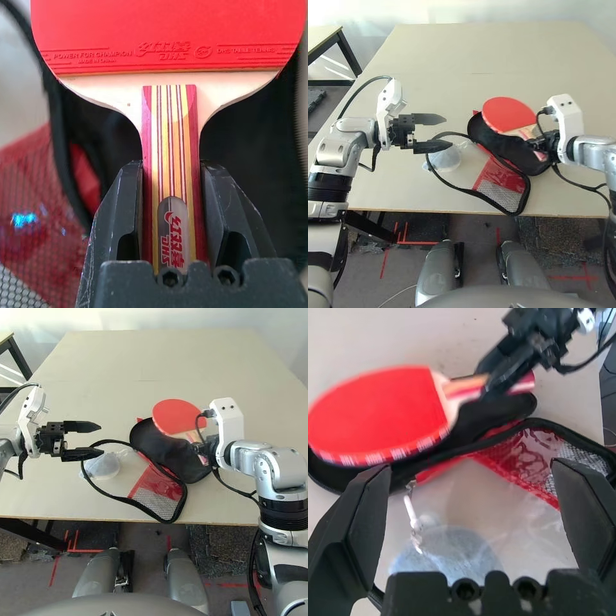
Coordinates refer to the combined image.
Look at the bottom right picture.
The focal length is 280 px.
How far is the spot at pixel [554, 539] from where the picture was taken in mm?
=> about 267mm
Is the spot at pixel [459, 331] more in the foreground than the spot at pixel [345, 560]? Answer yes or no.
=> no
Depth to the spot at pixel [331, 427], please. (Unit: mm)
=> about 308mm
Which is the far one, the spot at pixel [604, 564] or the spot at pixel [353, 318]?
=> the spot at pixel [353, 318]
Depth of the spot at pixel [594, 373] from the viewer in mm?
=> about 445mm
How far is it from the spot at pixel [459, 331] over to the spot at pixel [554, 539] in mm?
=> about 417mm
